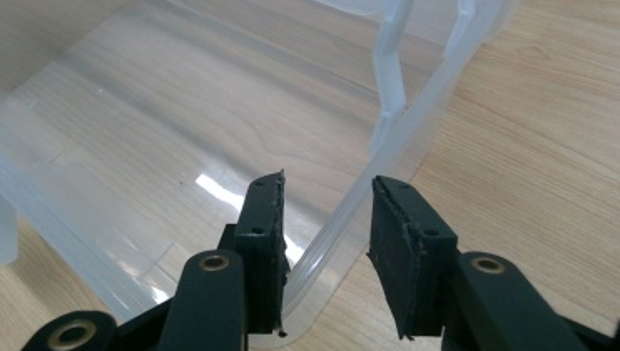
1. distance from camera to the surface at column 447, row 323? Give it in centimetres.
7.4
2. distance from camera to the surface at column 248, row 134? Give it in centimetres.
24.7
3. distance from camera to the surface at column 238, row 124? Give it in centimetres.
25.2
